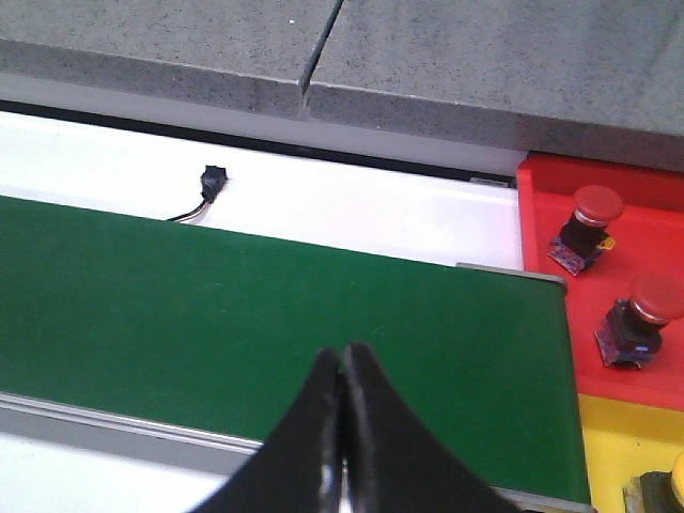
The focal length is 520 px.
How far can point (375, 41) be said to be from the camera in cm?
54.0

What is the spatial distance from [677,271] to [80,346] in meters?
0.484

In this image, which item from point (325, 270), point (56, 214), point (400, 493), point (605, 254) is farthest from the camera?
point (605, 254)

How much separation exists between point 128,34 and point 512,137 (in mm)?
388

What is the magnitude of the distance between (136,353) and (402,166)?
336mm

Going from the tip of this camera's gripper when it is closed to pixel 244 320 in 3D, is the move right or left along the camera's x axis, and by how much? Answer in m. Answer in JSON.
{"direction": "left", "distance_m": 0.065}

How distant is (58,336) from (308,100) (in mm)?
294

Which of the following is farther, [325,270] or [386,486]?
[325,270]

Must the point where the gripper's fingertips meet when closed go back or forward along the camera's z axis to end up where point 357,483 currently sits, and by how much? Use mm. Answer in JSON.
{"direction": "back", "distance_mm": 47}

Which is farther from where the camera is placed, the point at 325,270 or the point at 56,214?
the point at 56,214

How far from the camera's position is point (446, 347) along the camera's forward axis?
0.339 meters

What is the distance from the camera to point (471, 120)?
0.481 m

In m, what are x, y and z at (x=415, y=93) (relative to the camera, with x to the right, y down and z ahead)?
(0.070, -0.137, 0.481)

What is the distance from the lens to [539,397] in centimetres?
32.0

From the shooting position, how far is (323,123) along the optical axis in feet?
1.744

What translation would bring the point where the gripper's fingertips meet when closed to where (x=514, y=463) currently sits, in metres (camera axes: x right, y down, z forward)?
(0.094, 0.089, 0.178)

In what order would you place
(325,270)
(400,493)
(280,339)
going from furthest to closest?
(325,270)
(280,339)
(400,493)

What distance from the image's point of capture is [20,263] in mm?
370

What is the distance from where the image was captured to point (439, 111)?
481 mm

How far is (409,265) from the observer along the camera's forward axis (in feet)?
1.247

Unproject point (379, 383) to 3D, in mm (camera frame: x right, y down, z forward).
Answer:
(7, 25, 94)

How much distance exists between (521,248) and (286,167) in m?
0.247

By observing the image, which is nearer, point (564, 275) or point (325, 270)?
point (325, 270)

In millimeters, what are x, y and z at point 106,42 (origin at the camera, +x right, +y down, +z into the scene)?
(-226, -197, 517)

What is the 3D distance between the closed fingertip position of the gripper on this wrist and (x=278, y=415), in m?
0.204

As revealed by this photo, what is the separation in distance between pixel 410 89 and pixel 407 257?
154 millimetres

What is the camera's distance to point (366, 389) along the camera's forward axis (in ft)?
0.298
